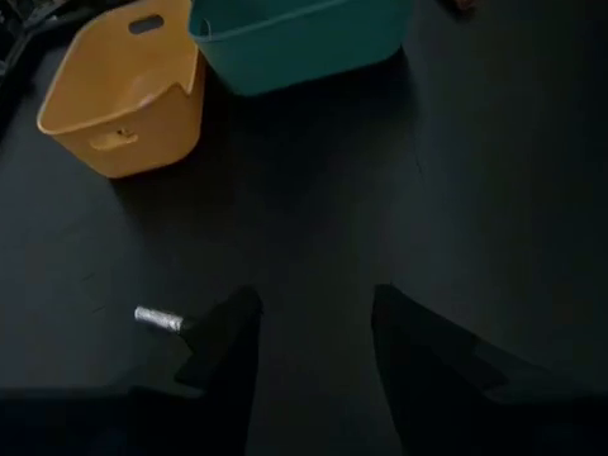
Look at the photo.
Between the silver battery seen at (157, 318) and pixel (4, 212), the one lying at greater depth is pixel (4, 212).
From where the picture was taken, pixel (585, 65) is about twenty-six centimetres away.
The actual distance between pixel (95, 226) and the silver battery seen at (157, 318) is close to eleven centimetres.
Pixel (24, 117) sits forty centimetres from the camera.
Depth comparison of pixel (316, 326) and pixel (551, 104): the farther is pixel (551, 104).
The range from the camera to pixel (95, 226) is twenty-eight centimetres.
